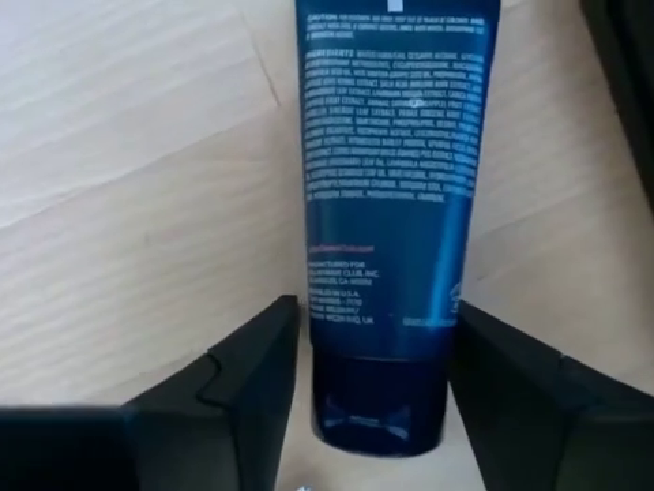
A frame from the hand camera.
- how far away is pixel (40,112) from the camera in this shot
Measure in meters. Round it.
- 0.10 meters
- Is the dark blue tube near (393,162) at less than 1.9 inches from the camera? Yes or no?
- no
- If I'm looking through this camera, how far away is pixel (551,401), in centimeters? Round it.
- 6 centimeters
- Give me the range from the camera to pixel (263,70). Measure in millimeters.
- 96 millimeters
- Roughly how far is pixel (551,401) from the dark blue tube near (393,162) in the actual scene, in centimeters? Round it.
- 5 centimeters
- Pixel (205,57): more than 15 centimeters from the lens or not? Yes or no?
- no
